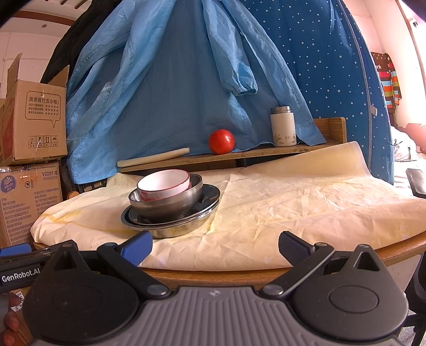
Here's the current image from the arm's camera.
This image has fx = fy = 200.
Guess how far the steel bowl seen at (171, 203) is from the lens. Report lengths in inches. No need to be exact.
Around 11in

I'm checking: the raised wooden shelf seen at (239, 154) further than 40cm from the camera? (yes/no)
Yes

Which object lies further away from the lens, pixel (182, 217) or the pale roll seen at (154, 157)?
The pale roll seen at (154, 157)

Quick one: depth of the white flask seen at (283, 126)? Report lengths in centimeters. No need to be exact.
Around 49cm

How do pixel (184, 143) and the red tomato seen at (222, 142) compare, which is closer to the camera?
The red tomato seen at (222, 142)

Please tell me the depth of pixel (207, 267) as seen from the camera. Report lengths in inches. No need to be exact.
Around 8in

